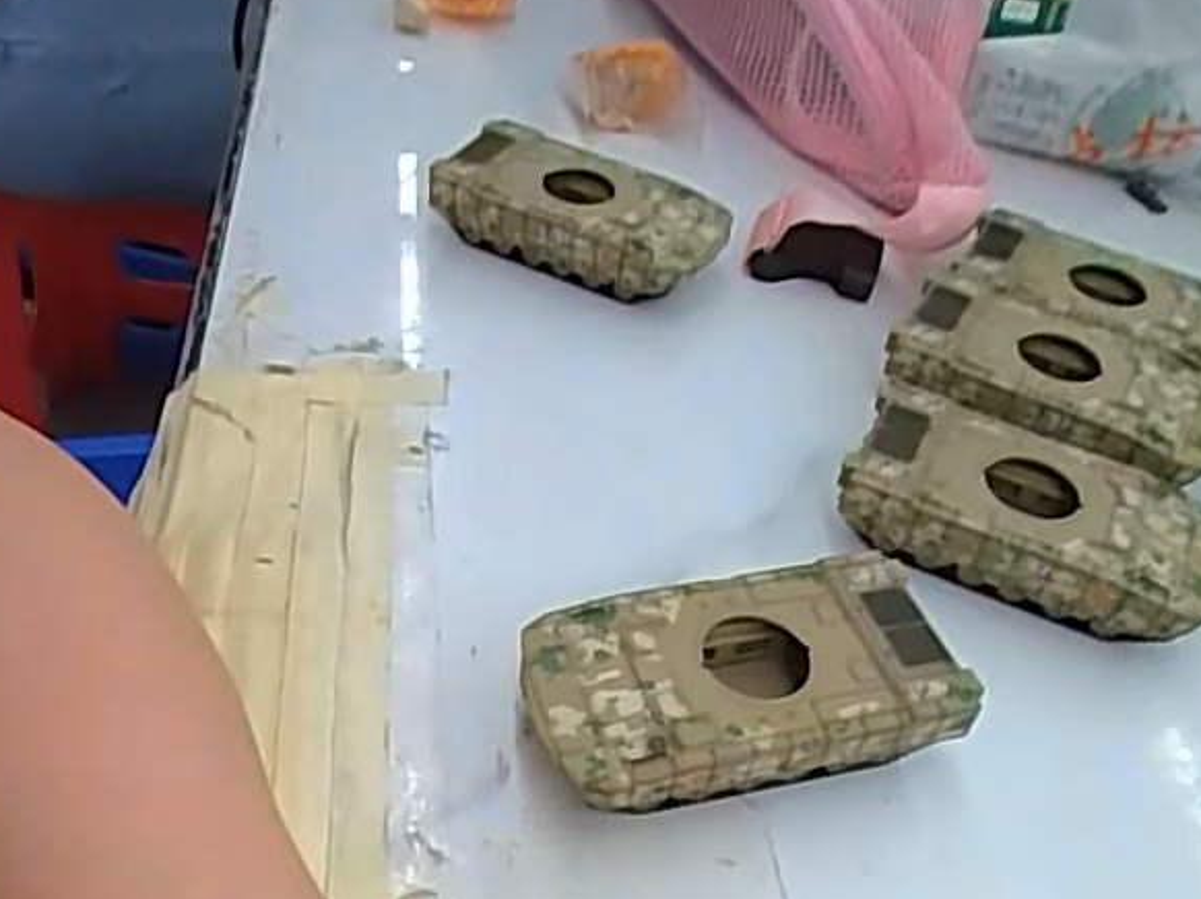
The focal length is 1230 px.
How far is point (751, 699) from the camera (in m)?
0.27
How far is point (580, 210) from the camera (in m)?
0.41
